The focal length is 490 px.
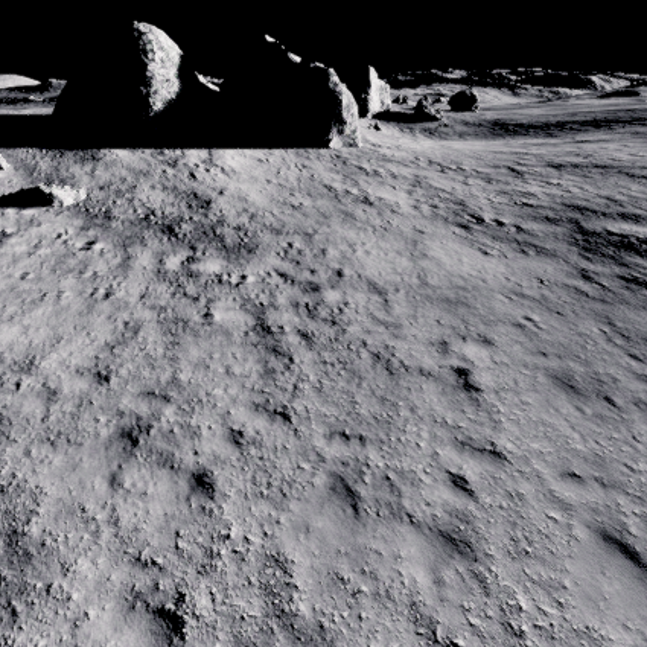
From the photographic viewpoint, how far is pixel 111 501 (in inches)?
320

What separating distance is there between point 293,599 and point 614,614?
4.17 m

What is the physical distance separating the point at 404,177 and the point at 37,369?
2299 centimetres

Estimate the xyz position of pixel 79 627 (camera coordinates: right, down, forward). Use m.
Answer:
(-2.98, 3.68, 6.47)

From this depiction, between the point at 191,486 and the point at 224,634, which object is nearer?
the point at 224,634

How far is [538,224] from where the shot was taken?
2106cm

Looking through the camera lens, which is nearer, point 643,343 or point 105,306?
point 643,343

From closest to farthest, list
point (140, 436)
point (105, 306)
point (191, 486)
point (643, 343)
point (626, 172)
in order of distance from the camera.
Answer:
point (191, 486), point (140, 436), point (643, 343), point (105, 306), point (626, 172)

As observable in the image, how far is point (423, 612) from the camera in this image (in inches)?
264

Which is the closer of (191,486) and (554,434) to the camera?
(191,486)

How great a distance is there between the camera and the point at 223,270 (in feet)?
53.7

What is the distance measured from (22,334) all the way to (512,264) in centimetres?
1522

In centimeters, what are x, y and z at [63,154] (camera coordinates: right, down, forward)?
(-1385, -907, 2542)

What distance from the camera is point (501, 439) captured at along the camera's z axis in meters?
9.52

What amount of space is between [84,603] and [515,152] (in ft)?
133

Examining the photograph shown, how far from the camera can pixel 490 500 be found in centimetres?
826

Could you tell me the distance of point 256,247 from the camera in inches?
718

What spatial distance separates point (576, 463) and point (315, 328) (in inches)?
269

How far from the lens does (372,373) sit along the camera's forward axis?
11438 millimetres

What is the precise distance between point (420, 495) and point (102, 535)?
4.92m

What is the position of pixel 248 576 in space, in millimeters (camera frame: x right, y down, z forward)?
(-1023, 3433, 7142)

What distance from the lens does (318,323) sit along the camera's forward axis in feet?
44.2

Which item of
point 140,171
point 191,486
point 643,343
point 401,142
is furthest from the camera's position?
point 401,142
